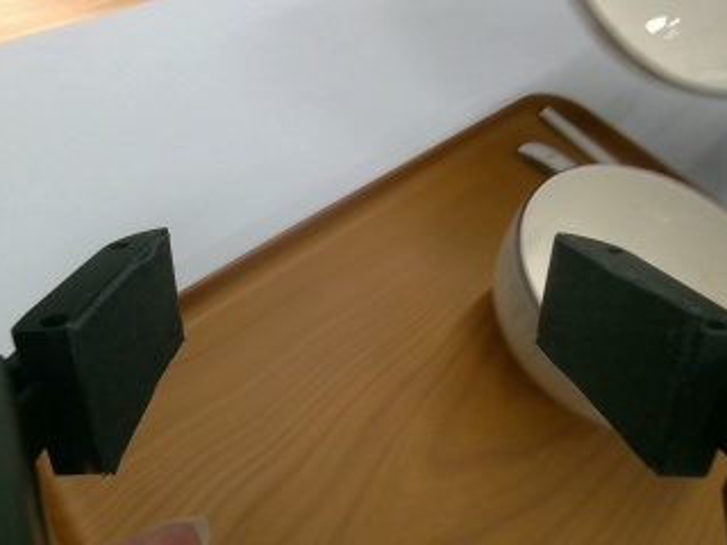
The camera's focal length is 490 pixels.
how far apart the surface at column 112, row 96 and the white bowl at column 641, row 214
Measure in inches. Digits only.
11.6
Is the surface at column 650, row 294 in front of the surface at column 587, row 462, as seen from the camera? (Y/N)
Y
If you measured straight from the surface at column 587, row 462 to the surface at column 403, row 198 with a ruler, what would you get? Measure in inches. Digits only.
6.2
I'd like the distance from the camera to the white bowl at column 641, row 214. Measure in inches. Digits only.
9.1
